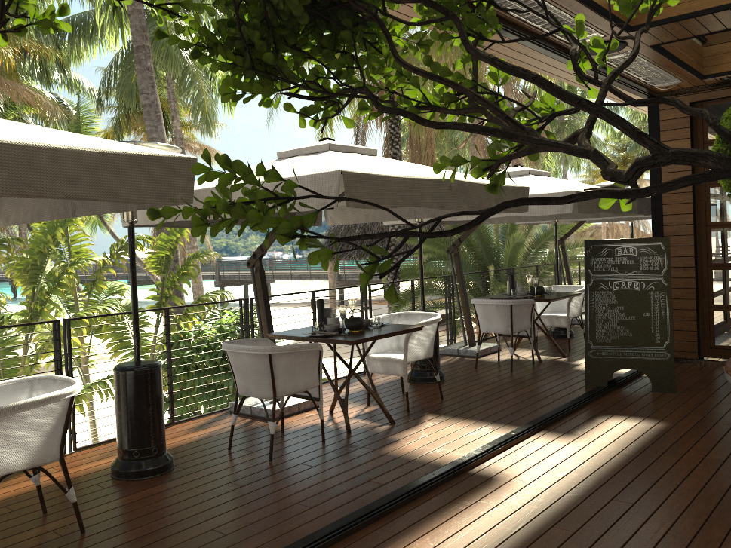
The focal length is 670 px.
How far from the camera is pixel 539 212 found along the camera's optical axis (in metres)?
6.64

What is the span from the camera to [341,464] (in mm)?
4432

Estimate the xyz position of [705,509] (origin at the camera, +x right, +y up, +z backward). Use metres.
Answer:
(1.75, -1.21, -3.49)

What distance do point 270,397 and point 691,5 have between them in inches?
161

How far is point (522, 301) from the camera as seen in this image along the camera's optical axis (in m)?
7.27

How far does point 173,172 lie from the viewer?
2940 mm

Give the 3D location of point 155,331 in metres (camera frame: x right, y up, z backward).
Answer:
(-3.55, -0.97, -11.32)

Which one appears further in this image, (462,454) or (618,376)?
(618,376)

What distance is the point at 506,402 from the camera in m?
5.91

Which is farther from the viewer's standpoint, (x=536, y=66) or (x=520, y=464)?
(x=536, y=66)

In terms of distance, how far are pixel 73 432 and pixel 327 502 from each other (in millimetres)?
2257

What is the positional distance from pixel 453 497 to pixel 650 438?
177cm

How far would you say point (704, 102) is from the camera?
7.28 m

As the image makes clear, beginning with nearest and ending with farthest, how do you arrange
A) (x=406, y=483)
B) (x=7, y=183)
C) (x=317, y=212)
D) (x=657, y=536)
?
(x=317, y=212) < (x=7, y=183) < (x=657, y=536) < (x=406, y=483)

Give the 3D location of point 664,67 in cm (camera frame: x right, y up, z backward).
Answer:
(280, 193, -622)

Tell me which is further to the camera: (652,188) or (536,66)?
(536,66)

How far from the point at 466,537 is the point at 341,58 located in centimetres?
279

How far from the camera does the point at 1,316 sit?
9.80 m

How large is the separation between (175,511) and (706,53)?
6.44 metres

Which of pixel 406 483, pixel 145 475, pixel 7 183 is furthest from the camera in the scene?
pixel 145 475

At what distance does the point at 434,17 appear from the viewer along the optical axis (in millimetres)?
1102

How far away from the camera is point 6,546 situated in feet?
11.1

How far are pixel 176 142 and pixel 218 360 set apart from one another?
15219 mm
